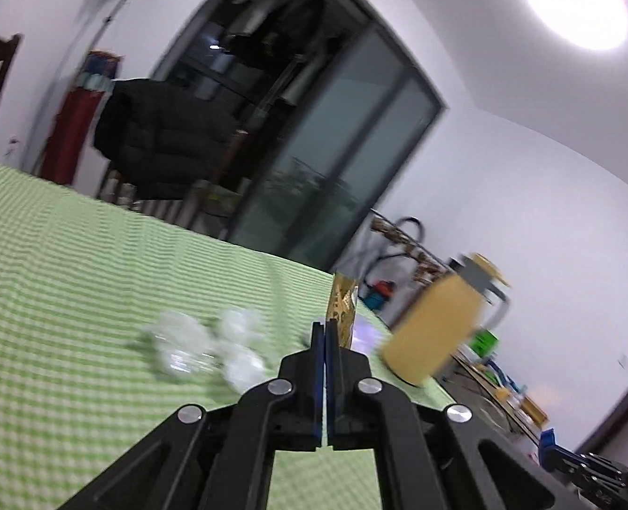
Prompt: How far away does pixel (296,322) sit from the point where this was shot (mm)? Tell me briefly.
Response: The distance from the camera to pixel (296,322) is 505 mm.

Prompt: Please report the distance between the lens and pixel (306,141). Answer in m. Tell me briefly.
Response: Looking through the camera, pixel (306,141) is about 2.072 m away.

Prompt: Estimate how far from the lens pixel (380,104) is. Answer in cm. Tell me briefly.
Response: The distance from the camera to pixel (380,104) is 216.5 cm.

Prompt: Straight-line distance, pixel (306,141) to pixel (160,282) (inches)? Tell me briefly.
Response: The straight-line distance between pixel (306,141) and pixel (160,282) is 76.1 in.

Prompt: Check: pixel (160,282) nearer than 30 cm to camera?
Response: No.

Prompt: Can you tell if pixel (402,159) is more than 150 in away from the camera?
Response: No.

